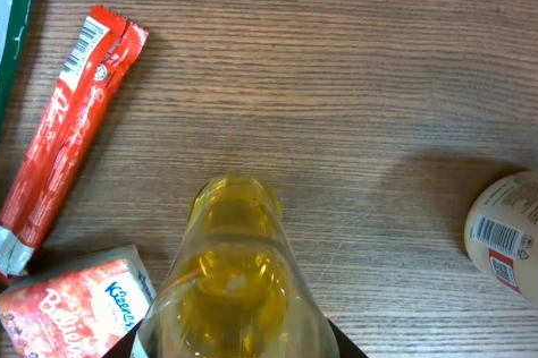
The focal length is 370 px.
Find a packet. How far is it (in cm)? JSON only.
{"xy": [110, 42], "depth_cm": 17.2}
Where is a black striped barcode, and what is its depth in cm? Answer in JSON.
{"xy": [496, 235], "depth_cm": 18.8}
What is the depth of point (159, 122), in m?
0.20
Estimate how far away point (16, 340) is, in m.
0.19
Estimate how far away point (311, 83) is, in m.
0.20
